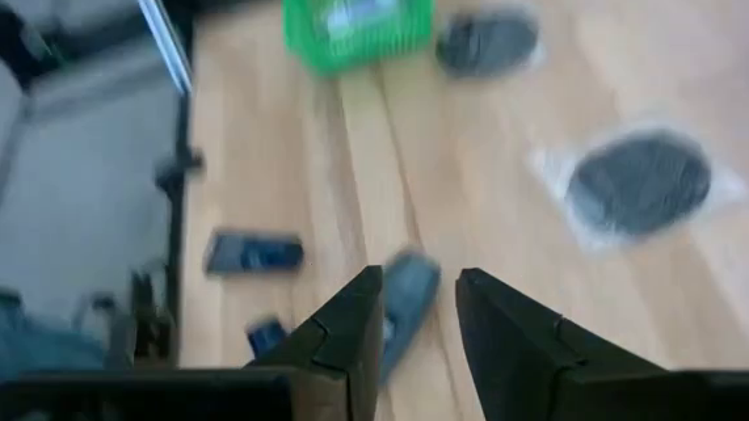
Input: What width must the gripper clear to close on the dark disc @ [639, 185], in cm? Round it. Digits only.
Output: 10
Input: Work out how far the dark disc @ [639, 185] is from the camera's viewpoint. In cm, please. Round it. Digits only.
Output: 32
